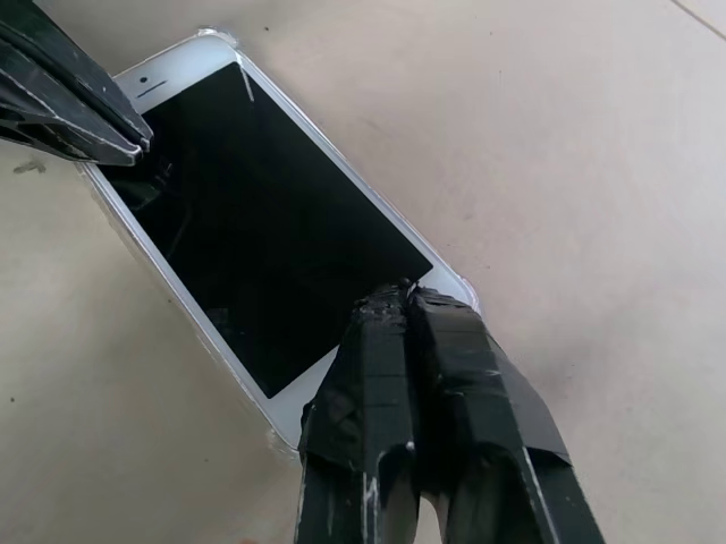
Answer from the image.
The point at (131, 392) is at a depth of 3.9 inches.
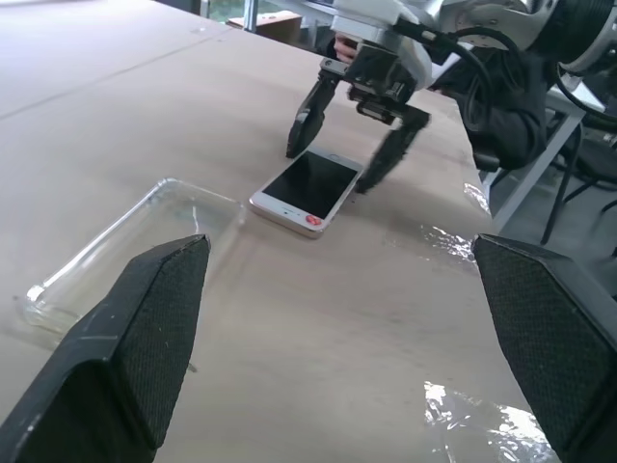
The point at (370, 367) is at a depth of 7.3 inches.
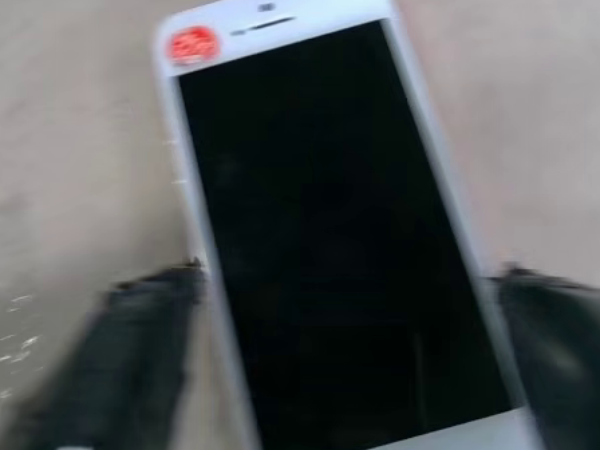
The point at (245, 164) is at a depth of 4.5 inches.
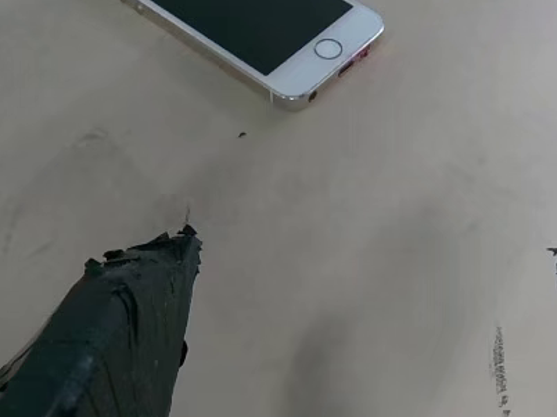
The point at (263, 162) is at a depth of 7.0 inches.
